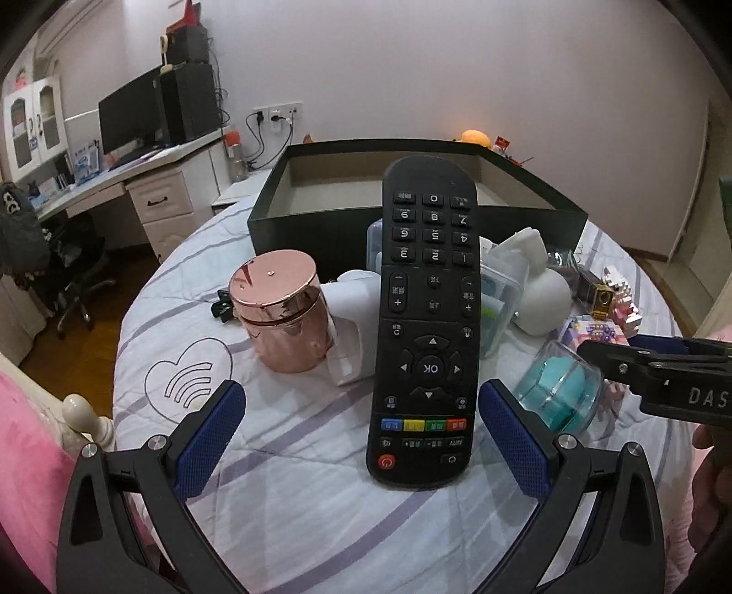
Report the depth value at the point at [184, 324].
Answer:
Roughly 170 mm from the viewpoint.
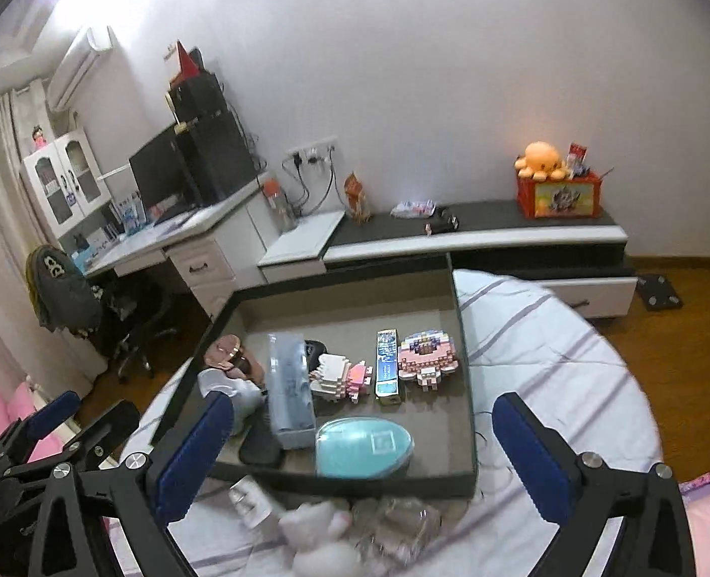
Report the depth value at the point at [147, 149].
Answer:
Roughly 1284 mm from the viewpoint.
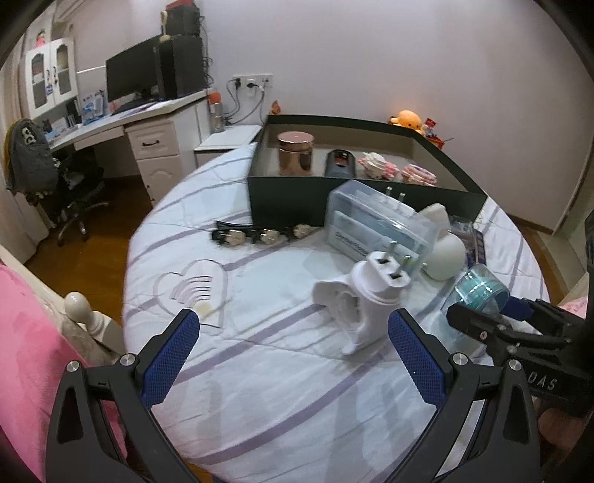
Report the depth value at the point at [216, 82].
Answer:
Roughly 1128 mm from the viewpoint.
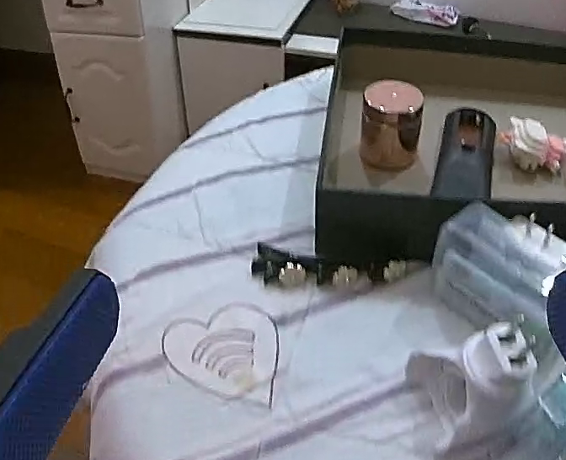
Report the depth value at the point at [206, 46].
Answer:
Roughly 1270 mm from the viewpoint.
